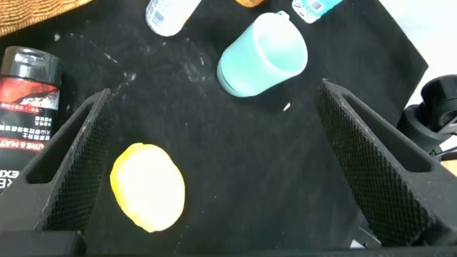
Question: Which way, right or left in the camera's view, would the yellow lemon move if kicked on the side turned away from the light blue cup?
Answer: right

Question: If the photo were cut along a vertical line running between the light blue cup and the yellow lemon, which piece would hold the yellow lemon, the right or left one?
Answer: left

